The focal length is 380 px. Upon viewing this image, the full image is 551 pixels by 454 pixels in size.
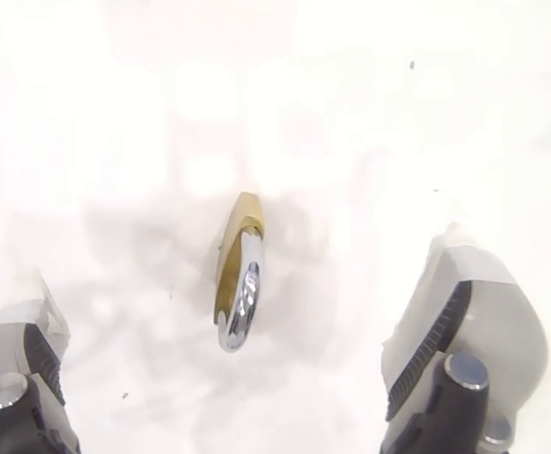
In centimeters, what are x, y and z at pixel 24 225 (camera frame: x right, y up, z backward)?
(-10.7, 0.1, -15.4)

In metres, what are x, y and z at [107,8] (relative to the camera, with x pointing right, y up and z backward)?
(-0.059, 0.078, -0.134)

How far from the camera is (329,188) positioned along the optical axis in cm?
16.5

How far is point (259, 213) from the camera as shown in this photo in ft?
0.488

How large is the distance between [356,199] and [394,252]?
1.28 inches

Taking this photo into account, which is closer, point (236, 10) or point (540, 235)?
point (236, 10)

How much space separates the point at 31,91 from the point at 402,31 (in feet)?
0.464

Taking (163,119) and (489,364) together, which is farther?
(163,119)

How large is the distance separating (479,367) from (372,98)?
11.1 centimetres

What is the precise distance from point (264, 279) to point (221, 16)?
10.8 centimetres

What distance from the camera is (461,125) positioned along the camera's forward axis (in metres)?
0.162

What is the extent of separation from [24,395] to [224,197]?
4.11 inches

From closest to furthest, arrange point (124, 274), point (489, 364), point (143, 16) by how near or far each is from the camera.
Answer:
point (489, 364)
point (143, 16)
point (124, 274)

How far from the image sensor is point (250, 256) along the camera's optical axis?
0.116 meters

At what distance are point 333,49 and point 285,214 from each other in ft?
0.218

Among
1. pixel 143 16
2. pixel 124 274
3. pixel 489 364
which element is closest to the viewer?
pixel 489 364

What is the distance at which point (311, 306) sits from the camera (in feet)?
0.600

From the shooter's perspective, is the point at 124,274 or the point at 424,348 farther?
the point at 124,274

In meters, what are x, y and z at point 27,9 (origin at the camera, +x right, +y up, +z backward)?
(-0.088, 0.078, -0.130)

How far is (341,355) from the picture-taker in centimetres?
19.4

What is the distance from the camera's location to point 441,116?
160mm

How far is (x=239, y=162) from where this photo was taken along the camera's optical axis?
15.7cm

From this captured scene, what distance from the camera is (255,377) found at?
193mm
